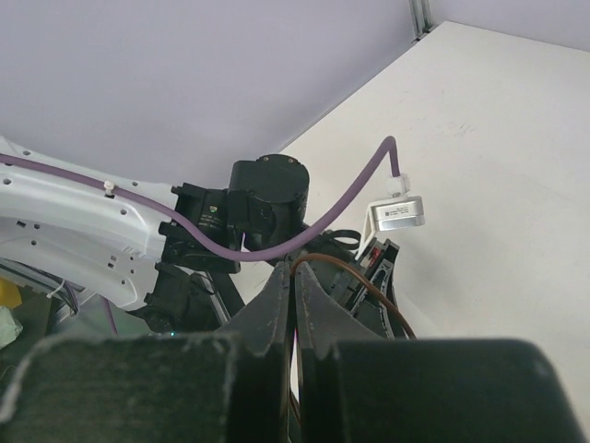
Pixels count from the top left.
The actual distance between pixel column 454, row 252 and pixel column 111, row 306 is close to 65.9 cm.
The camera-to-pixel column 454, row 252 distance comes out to 49.5 cm.
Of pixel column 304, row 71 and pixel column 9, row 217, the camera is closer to pixel column 9, row 217.
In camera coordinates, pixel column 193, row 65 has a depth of 66.6 cm.
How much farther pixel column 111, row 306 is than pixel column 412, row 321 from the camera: 26.8 cm.
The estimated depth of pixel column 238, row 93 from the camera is 74.0 cm.
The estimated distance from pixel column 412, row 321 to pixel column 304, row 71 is 57.5 cm.
